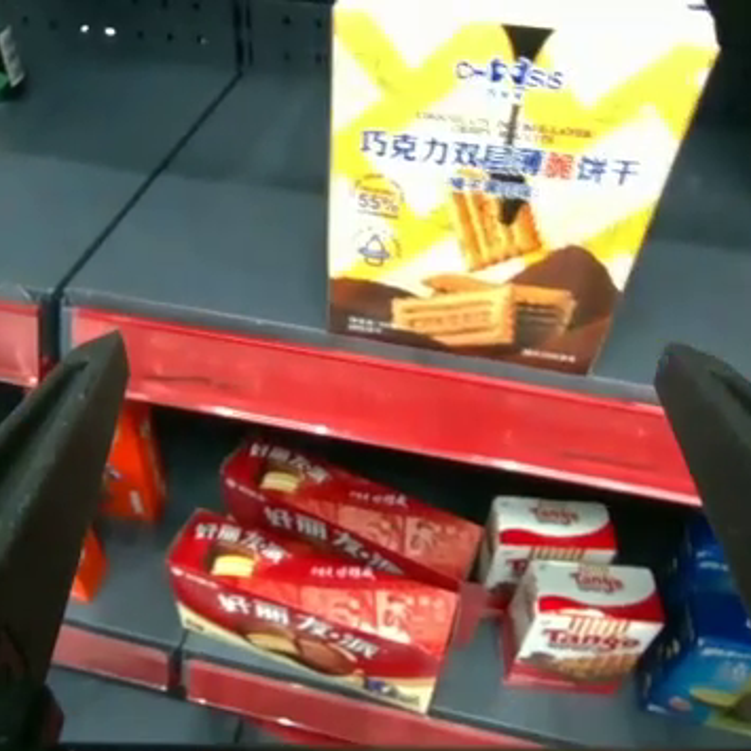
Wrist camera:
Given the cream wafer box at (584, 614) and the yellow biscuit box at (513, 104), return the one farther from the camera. cream wafer box
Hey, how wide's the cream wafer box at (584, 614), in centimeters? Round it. 11
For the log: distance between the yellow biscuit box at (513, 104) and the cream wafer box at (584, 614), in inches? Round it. 16
